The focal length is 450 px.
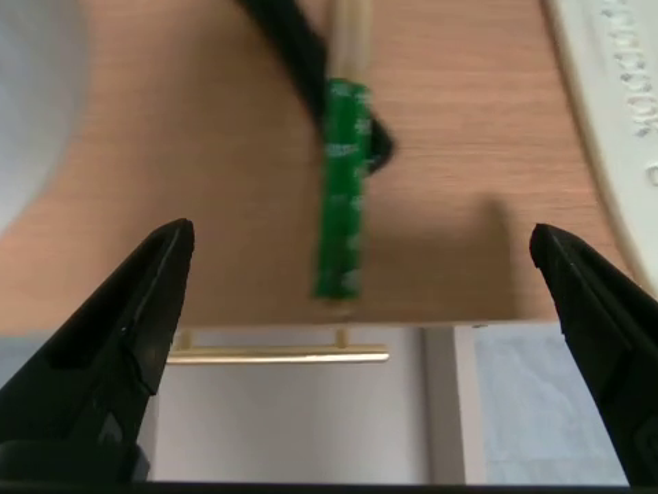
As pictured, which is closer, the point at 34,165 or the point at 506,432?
the point at 34,165

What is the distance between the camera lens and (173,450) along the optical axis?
51.9 centimetres

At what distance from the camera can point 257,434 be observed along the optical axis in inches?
20.98

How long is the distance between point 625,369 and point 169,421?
53.3 cm

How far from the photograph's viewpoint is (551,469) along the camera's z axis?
897mm

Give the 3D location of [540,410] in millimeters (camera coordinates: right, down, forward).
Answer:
(438, 339, 916)

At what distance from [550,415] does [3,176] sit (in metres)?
1.02

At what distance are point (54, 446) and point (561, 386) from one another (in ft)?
3.42

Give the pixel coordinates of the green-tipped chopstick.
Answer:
[342, 192]

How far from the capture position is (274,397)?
0.54m

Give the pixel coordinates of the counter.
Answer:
(472, 137)

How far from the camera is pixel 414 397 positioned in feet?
1.79

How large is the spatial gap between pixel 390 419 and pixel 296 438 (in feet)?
0.37

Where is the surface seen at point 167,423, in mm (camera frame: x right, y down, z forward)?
(-189, 206, 523)

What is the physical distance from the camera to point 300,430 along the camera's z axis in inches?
21.07

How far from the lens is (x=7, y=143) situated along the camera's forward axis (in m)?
0.14

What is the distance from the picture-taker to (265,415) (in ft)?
1.77

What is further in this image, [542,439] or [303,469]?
[542,439]

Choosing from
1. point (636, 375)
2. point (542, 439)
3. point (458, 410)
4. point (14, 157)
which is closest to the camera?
point (636, 375)
